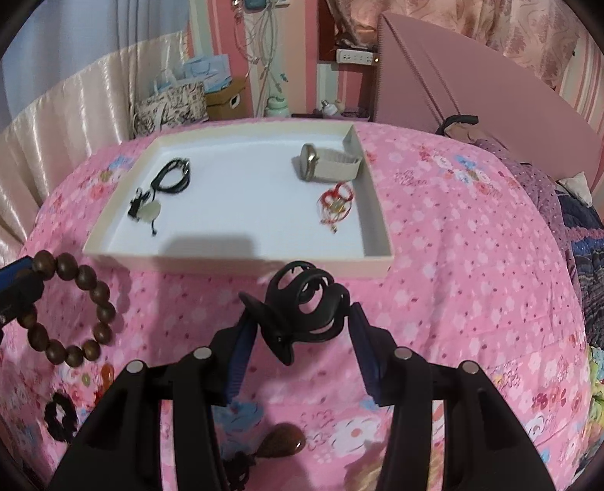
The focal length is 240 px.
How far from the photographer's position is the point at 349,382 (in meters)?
0.157

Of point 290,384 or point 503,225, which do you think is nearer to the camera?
point 290,384

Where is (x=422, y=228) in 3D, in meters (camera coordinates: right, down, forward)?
(0.133, -0.019, 0.239)

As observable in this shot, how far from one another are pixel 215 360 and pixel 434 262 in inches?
8.55

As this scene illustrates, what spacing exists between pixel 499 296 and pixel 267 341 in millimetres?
240

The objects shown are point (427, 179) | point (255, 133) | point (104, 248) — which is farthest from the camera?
point (255, 133)

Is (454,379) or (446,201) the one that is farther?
(446,201)

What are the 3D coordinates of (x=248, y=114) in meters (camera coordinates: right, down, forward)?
(-0.249, -0.609, 0.973)

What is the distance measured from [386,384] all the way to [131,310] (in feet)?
0.767

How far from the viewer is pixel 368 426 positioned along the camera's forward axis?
134 millimetres

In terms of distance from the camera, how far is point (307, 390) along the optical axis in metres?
0.155

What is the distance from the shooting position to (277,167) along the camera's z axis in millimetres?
307

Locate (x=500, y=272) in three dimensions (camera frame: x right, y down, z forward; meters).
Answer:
(0.227, 0.031, 0.201)

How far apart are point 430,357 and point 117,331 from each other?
0.953ft

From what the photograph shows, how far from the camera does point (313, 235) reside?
240 mm

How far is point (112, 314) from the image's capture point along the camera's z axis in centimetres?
13.6

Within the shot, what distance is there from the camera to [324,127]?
330 mm

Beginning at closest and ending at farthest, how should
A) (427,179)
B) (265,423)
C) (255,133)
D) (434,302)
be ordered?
1. (265,423)
2. (434,302)
3. (427,179)
4. (255,133)

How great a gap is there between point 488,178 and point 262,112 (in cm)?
98.0

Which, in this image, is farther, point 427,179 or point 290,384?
point 427,179

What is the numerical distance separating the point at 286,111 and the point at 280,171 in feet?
2.537

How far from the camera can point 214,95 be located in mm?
669

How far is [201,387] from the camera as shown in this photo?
0.061m
